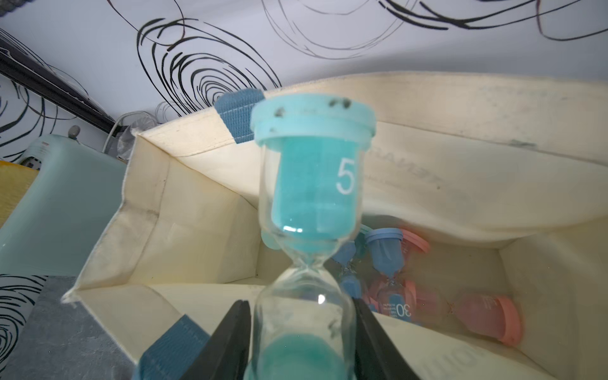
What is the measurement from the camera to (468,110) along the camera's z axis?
4.50 inches

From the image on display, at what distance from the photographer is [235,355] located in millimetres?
74

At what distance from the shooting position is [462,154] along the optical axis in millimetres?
132

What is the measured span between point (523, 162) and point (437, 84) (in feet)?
0.203

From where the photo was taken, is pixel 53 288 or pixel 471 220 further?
pixel 53 288

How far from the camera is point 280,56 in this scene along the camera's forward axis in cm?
36.1

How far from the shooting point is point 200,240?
0.733 ft

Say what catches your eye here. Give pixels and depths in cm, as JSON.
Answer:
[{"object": "canvas bag", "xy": [197, 213], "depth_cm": 21.4}]

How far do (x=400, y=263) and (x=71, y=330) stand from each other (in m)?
0.622

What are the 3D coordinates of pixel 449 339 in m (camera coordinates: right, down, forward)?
(0.109, 0.101, 0.152)

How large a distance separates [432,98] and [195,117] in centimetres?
15.9

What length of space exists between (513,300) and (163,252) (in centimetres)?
34.8

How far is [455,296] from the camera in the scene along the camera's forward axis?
247 millimetres

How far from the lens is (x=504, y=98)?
0.104m

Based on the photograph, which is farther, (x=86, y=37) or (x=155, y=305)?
(x=86, y=37)

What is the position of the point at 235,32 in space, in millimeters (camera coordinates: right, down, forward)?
(-100, -234, 340)

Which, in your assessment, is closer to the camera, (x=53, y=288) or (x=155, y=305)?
(x=155, y=305)

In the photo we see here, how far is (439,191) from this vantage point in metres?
0.169
